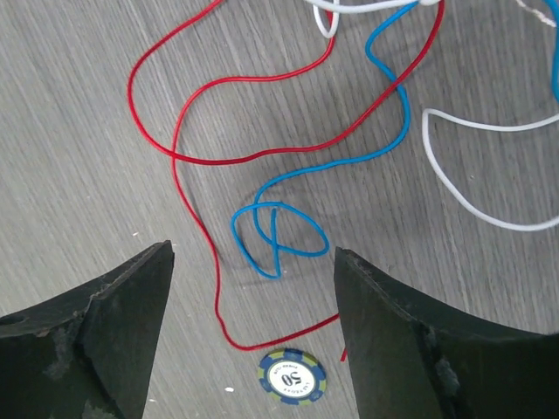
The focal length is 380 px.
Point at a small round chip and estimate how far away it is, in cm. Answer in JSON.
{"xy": [291, 371], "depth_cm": 21.6}
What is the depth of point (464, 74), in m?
0.145
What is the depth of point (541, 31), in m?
0.134
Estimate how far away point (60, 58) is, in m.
0.184
